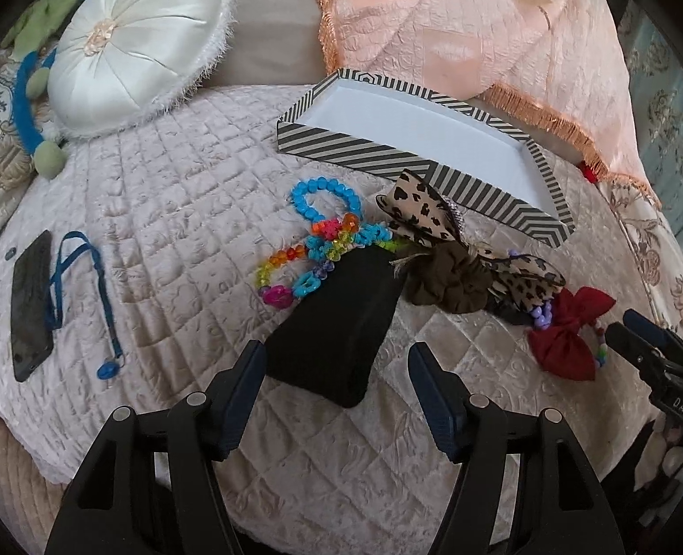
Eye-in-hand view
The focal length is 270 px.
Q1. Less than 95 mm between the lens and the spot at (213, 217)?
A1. No

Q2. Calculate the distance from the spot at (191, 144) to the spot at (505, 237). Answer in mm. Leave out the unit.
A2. 358

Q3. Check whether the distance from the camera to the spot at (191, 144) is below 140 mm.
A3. No

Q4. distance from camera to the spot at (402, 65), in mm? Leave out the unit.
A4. 352

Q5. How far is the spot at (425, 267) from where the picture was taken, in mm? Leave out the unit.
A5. 165

